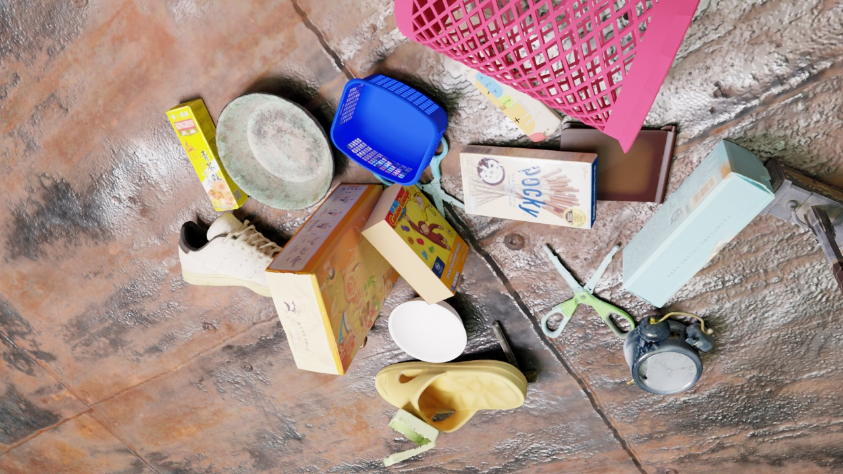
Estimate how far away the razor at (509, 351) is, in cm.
84.2
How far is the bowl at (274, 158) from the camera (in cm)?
74.7
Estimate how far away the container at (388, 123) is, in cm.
66.8
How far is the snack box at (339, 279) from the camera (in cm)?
73.0
